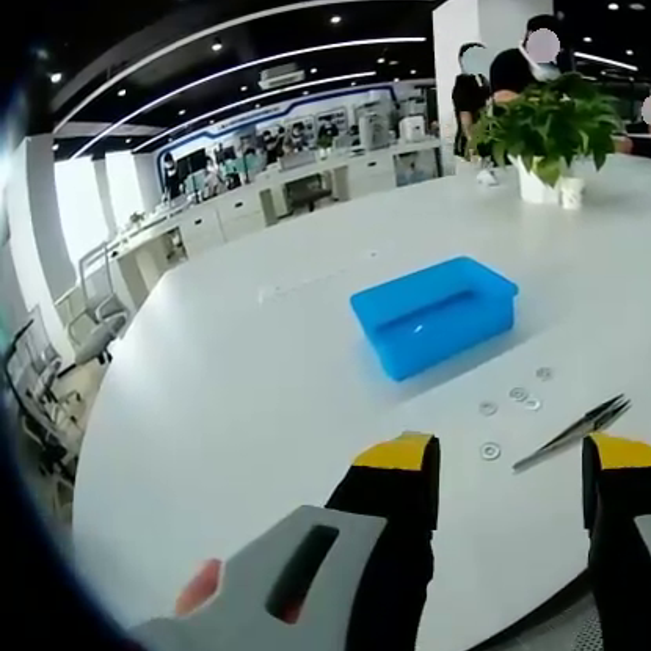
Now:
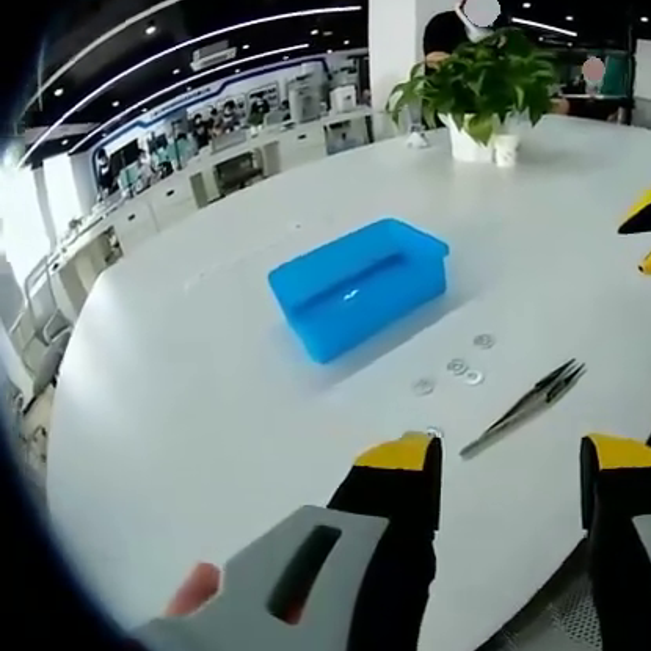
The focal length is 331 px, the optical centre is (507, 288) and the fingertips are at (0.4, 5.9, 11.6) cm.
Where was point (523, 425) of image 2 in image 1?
[571, 448]
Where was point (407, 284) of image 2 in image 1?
[478, 318]
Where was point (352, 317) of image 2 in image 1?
[426, 342]
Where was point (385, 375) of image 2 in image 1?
[453, 396]
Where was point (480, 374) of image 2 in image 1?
[539, 401]
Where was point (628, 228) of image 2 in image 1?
out of view
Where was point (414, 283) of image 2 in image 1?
[485, 317]
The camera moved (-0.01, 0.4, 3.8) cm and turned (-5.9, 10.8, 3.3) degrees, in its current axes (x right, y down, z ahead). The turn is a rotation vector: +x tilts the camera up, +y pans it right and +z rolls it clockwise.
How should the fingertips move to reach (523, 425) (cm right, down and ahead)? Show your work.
In image 1: (571, 448)
Lens distortion: too large to triangulate
Estimated depth: about 22.1 cm
Right of the camera: about 1.1 cm
Down from the camera: about 9.8 cm
From the fingertips = (right, down, depth) - fingertips = (1.1, 9.8, 22.1) - (0.4, 5.9, 11.6) = (0.7, 3.9, 10.5) cm
Would closing now pinch that exact spot? no
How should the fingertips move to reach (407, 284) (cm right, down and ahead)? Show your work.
In image 1: (478, 318)
Lens distortion: small
With the camera's turn undone = (478, 318) rotated by (5.9, -10.8, -3.3) degrees = (414, 288)
Shift in x = 414 - 407 = 7 px, too small to triangulate
Estimated depth: about 30.2 cm
Right of the camera: about -9.4 cm
Down from the camera: about -0.4 cm
From the fingertips = (right, down, depth) - fingertips = (-9.4, -0.4, 30.2) - (0.4, 5.9, 11.6) = (-9.8, -6.3, 18.6) cm
Would closing now pinch that exact spot? no
